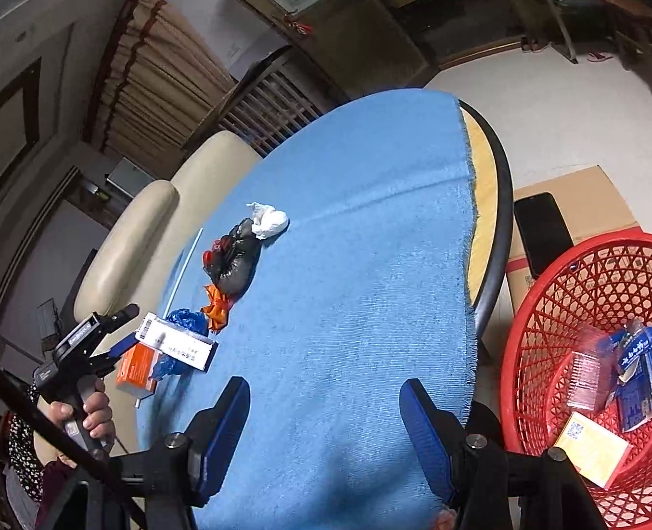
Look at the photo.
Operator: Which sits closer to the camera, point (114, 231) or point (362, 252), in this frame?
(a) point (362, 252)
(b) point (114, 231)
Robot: a
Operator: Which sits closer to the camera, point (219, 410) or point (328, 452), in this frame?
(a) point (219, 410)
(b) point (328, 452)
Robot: a
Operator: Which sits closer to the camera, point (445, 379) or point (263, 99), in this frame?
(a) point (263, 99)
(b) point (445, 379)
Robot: b
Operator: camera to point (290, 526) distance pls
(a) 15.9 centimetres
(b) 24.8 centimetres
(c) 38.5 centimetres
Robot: a
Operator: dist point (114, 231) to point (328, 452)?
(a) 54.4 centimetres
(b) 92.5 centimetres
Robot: b
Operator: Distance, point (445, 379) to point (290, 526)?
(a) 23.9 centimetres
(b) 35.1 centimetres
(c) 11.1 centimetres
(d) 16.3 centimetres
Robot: d
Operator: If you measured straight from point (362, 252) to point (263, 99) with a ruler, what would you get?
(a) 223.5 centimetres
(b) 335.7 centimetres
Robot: a
